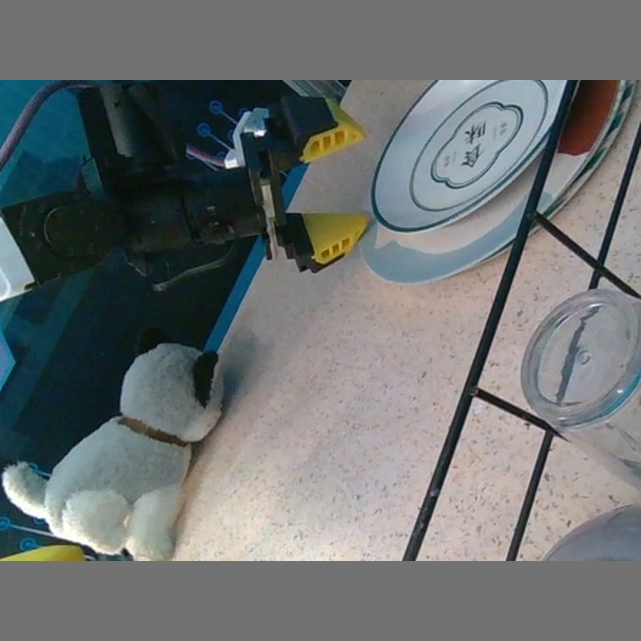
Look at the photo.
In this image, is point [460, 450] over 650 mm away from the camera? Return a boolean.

false

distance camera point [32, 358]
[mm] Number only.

717

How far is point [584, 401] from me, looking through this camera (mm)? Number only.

196

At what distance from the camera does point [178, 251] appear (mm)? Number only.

469

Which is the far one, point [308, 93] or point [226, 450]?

point [308, 93]

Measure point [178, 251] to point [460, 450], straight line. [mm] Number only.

273

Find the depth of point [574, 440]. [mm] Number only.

207

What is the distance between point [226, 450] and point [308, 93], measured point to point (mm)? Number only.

547

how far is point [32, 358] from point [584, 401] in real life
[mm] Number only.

691

